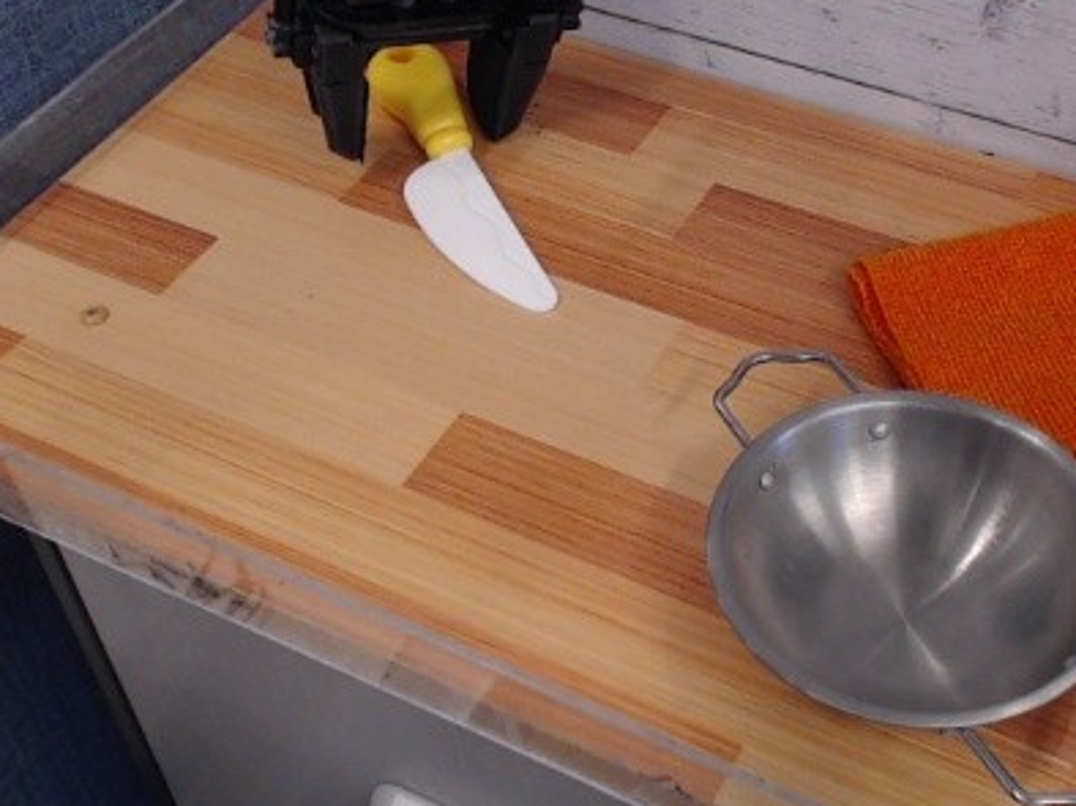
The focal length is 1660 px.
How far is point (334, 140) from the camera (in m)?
0.52
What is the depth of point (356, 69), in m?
0.51
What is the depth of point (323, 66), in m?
0.50
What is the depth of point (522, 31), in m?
0.52
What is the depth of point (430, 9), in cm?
51.8
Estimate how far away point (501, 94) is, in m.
0.55
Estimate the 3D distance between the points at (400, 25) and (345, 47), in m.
0.02
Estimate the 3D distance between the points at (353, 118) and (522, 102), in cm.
5.7
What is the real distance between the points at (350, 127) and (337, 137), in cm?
0.6
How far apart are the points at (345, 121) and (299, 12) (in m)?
0.04
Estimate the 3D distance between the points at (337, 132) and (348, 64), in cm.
2.7
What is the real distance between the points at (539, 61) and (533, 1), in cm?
2.0
